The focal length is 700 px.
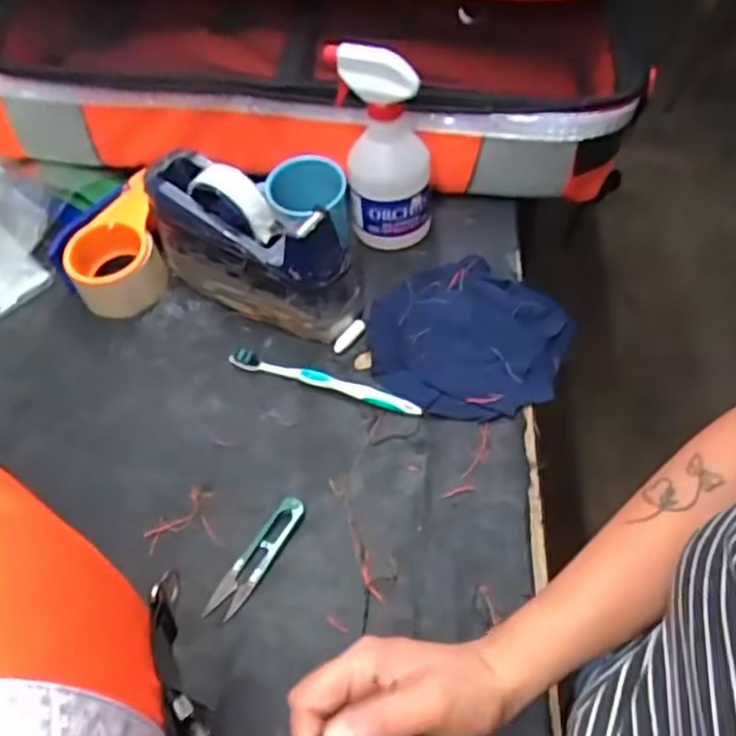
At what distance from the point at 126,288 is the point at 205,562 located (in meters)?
0.302

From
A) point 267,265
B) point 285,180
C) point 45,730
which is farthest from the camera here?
point 285,180

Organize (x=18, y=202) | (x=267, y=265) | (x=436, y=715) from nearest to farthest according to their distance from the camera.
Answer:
(x=436, y=715)
(x=267, y=265)
(x=18, y=202)

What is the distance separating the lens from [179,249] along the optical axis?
0.647 metres

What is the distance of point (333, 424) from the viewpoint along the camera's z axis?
585 millimetres

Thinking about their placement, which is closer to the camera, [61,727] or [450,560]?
[61,727]

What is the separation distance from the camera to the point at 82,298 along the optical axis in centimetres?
68.7

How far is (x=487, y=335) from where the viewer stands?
616 millimetres

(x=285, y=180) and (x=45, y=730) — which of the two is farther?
(x=285, y=180)

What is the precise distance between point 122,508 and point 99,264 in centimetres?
26.0

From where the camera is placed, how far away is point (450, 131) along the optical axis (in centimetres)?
70.3

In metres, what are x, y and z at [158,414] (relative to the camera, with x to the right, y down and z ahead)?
(-0.181, 0.041, 0.600)

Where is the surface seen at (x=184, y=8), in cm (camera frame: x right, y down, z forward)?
(-21.6, -42.4, 81.9)

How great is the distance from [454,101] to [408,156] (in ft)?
0.274

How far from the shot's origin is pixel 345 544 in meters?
0.514

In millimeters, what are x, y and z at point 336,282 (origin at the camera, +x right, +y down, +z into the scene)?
(-27, -73, 596)

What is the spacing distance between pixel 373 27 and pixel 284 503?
661 millimetres

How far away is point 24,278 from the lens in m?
0.707

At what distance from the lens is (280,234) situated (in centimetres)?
60.5

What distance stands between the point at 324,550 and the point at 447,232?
367 millimetres

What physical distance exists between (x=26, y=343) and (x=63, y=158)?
0.713ft

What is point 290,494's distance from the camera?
1.795ft

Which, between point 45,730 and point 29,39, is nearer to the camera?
point 45,730
